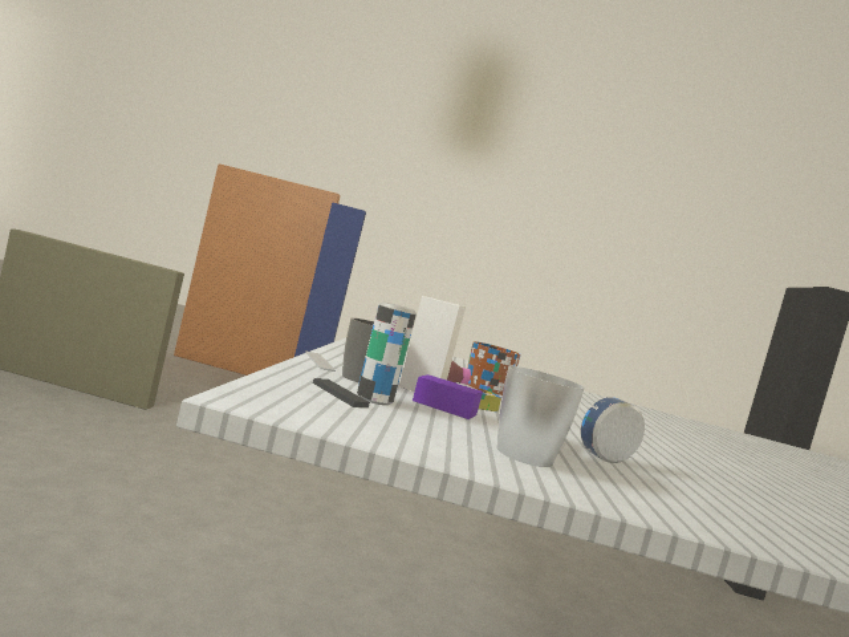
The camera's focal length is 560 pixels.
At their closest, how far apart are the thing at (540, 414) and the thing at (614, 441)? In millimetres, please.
71 mm
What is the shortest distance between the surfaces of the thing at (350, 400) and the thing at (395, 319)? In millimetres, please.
12 mm
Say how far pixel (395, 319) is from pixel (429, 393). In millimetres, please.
142 mm
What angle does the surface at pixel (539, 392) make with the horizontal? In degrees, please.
88 deg
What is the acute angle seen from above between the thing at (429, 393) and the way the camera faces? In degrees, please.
71 deg
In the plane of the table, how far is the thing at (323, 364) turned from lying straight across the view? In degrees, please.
67 deg
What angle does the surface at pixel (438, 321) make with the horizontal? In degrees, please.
90 deg
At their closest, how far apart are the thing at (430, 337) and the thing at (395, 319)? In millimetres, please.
111 mm
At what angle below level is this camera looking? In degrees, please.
3 deg
